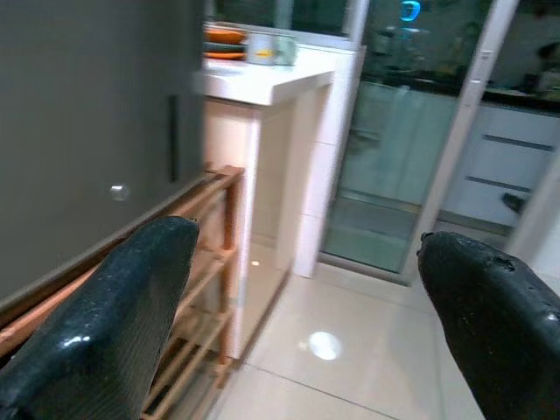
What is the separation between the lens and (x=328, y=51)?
1.030 metres

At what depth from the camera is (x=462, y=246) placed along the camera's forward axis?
0.083m

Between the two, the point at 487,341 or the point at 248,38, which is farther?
the point at 248,38

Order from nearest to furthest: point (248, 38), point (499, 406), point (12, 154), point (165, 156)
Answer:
1. point (499, 406)
2. point (12, 154)
3. point (165, 156)
4. point (248, 38)

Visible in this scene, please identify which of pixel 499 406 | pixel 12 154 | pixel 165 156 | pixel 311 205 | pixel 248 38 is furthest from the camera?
pixel 311 205

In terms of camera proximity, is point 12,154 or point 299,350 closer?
point 12,154

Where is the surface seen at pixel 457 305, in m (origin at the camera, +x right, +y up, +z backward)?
(0.042, -0.024, -0.083)

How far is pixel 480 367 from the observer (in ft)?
0.247

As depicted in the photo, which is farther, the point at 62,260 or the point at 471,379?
the point at 62,260

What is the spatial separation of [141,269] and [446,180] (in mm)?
1289

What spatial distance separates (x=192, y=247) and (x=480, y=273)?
0.072m

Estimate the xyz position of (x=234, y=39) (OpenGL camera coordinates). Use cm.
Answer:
(-11.9, 45.1, -95.7)

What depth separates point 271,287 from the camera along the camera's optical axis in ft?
3.597

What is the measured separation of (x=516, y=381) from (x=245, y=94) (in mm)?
602

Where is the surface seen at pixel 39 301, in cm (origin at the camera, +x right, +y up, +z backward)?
(-22.4, -9.0, -32.9)

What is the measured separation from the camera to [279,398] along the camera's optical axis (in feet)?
3.009

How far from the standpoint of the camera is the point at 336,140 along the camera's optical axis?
3.685 ft

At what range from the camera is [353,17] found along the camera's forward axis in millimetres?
1021

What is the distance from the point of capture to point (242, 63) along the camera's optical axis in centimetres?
90.3

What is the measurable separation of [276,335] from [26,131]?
0.956m

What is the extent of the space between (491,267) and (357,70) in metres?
1.138

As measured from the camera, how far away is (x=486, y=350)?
0.239 ft

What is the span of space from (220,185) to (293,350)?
0.659 metres
